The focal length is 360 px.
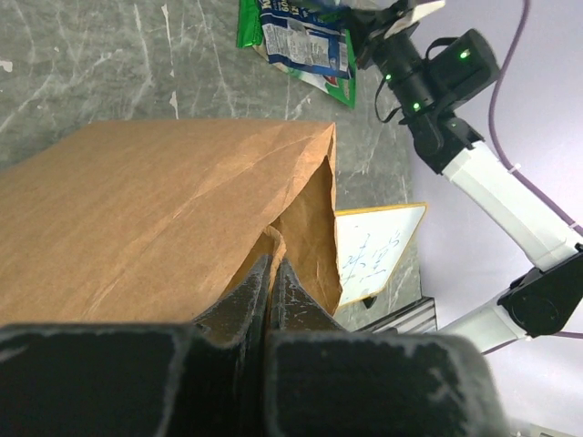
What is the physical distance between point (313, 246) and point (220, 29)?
0.43 m

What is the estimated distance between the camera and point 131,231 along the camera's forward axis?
18.3 centimetres

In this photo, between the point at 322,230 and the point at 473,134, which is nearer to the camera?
the point at 322,230

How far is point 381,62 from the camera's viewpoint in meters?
0.50

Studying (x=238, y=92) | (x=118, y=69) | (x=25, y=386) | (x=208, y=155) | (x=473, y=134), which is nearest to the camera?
(x=25, y=386)

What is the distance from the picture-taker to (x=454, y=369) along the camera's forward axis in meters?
0.03

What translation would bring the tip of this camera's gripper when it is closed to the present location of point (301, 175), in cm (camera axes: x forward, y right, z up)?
(4.6, 0.4, 4.4)

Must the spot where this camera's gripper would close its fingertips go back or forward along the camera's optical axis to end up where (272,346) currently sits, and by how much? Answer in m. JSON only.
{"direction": "back", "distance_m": 0.116}

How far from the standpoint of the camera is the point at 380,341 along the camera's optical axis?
0.109ft

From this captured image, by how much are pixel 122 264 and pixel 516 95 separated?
84.4 centimetres

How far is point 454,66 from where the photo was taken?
0.45 m

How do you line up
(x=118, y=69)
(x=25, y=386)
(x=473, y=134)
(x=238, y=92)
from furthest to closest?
(x=238, y=92) > (x=473, y=134) > (x=118, y=69) > (x=25, y=386)

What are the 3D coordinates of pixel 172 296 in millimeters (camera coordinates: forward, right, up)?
(145, -48, -31)

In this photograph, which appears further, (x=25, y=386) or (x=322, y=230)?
(x=322, y=230)

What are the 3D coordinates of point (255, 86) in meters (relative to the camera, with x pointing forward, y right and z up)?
(0.569, -0.056, 0.214)

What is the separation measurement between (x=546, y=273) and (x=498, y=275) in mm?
409

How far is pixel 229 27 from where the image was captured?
1.770ft

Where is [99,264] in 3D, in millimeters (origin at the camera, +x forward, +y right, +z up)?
(168, -91, -21)

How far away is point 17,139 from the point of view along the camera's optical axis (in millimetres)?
363

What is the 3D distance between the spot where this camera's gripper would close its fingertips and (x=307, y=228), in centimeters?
9.4

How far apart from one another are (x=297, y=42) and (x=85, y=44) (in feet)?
1.02

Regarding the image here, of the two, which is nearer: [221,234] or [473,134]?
[221,234]

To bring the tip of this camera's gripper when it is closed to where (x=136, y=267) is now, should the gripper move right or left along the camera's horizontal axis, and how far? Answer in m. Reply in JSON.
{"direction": "left", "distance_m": 0.071}

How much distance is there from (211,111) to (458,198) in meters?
0.62

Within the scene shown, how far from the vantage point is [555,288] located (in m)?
0.43

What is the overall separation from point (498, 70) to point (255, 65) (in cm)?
34.7

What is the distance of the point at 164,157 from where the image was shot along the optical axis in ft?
0.82
